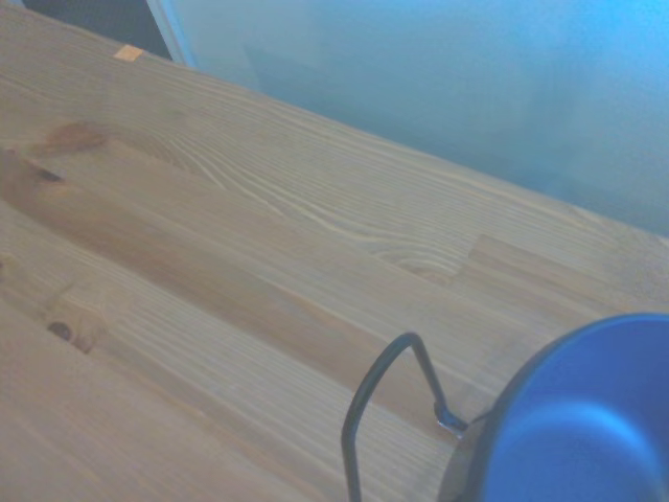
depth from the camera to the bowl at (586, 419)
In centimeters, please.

28.2

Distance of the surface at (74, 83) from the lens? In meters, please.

0.524

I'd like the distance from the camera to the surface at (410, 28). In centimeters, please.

54.1

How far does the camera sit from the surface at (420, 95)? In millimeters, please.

593

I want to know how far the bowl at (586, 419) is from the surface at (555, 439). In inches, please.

0.7

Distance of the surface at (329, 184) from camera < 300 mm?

No

